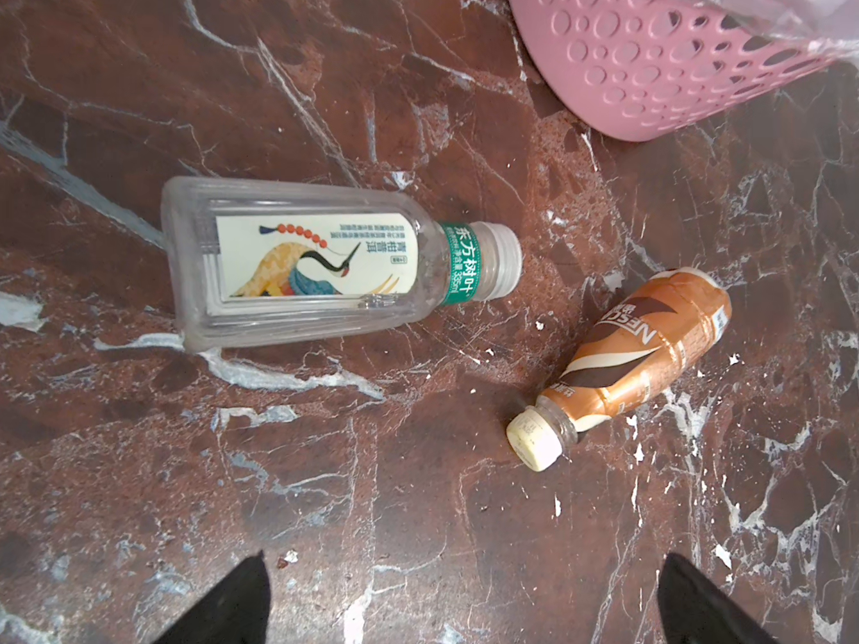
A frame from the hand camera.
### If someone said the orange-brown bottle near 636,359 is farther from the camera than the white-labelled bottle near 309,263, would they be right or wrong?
right

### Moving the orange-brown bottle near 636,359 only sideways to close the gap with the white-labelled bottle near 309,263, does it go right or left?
left

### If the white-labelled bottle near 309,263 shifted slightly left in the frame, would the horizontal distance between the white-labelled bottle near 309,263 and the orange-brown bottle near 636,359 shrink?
no

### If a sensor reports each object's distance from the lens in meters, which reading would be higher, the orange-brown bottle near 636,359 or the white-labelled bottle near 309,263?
the orange-brown bottle

